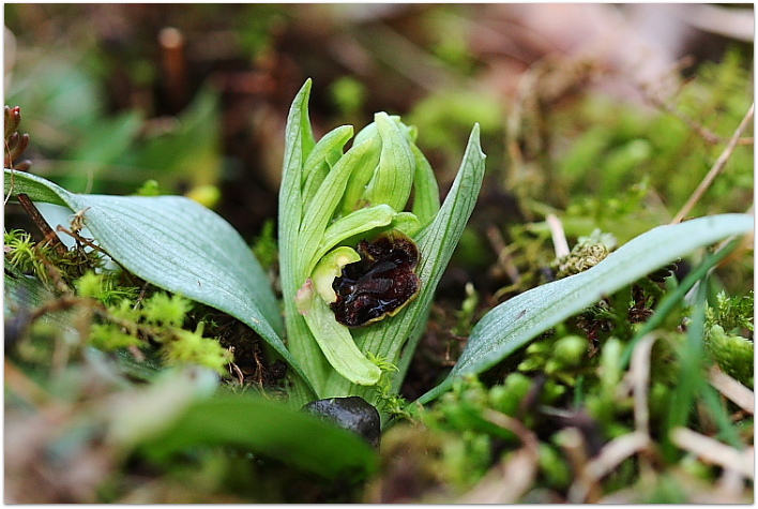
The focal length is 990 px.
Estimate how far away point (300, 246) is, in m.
0.130
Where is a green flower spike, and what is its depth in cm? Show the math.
Location: (335, 230)
Edge pixels: (327, 395), (378, 113)
Size in the image = sqrt((378 - 327)**2 + (395 - 113)**2) = 287 px
Actual size ~ 3.8 cm
Depth = focal length * actual size / size in the image = 990 * 3.8 / 287 = 13.1 cm
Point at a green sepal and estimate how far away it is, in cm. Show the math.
Location: (392, 165)
Edge pixels: (389, 116), (392, 207)
Size in the image = sqrt((392 - 389)**2 + (207 - 116)**2) = 91 px
Actual size ~ 1.2 cm
Depth = focal length * actual size / size in the image = 990 * 1.2 / 91 = 13.1 cm
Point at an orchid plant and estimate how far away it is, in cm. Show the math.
Location: (347, 257)
Edge pixels: (10, 198), (706, 273)
Size in the image = sqrt((706 - 10)**2 + (273 - 198)**2) = 700 px
Actual size ~ 9.1 cm
Depth = focal length * actual size / size in the image = 990 * 9.1 / 700 = 12.9 cm
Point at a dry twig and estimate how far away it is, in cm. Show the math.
Location: (715, 167)
Edge pixels: (675, 223), (754, 104)
Size in the image = sqrt((754 - 675)**2 + (223 - 104)**2) = 143 px
Actual size ~ 2.3 cm
Depth = focal length * actual size / size in the image = 990 * 2.3 / 143 = 15.9 cm
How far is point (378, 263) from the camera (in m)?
0.129
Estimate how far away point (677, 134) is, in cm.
20.6
